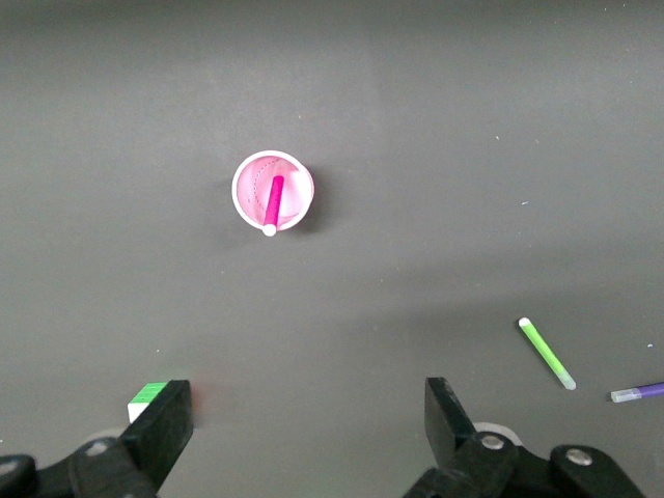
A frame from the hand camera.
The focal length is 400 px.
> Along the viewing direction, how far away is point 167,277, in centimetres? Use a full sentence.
Seen from the camera, point 167,277 lies at a depth of 57.4 centimetres.
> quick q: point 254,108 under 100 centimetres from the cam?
yes
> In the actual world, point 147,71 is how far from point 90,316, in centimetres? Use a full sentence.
The straight-line distance between point 147,71 and point 90,316 is 35.7 centimetres.
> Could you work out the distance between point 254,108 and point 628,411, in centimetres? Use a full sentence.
A straight line from point 254,108 to point 628,411 would be 70.3 centimetres long.
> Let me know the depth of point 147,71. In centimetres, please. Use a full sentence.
Point 147,71 sits 52.2 centimetres from the camera.
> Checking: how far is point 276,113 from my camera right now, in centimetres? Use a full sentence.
The camera sees point 276,113 at a depth of 53.0 centimetres.
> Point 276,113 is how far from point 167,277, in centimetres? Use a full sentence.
The 3D distance between point 167,277 and point 276,113 comes to 27.6 centimetres.
